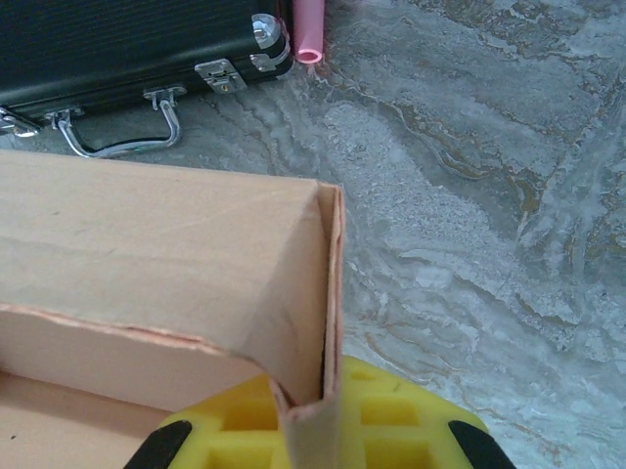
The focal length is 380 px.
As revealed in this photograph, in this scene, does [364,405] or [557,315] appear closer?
[364,405]

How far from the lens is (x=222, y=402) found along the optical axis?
0.232 ft

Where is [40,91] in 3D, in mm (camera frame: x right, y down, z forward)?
(-210, -110, 289)

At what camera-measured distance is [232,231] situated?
0.079 metres

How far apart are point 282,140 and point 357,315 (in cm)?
14.8

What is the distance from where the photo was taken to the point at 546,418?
0.240 m

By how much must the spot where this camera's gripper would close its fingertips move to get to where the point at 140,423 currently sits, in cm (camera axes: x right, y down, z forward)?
(-6.2, 3.1, 3.9)

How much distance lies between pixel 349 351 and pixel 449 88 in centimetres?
20.6

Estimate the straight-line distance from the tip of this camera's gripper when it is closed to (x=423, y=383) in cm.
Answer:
19.2

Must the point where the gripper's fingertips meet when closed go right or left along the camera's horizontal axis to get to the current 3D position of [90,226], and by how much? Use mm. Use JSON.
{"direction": "left", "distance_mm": 49}

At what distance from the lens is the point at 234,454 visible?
59 mm

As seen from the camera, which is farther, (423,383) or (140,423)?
(423,383)

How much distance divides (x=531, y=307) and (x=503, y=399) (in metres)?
0.063

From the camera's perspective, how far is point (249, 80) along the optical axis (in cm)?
29.7

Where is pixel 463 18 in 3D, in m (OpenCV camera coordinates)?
(0.113, -0.165, 0.287)

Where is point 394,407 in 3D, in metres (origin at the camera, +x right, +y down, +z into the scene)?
(0.015, 0.032, 0.071)

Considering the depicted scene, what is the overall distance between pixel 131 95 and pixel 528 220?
312 millimetres

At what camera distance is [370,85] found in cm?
29.5

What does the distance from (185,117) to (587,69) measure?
30.7cm

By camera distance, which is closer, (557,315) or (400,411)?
(400,411)

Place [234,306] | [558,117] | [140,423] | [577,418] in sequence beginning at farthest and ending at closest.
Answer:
1. [558,117]
2. [577,418]
3. [140,423]
4. [234,306]

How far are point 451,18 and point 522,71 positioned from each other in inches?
2.69

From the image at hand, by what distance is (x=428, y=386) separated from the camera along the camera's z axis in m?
0.257

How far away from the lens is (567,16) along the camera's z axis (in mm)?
271

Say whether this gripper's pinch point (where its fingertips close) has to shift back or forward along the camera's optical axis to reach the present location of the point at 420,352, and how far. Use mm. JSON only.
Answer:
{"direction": "forward", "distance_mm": 168}

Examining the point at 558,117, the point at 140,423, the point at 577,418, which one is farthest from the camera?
the point at 558,117

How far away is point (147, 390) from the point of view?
0.127 meters
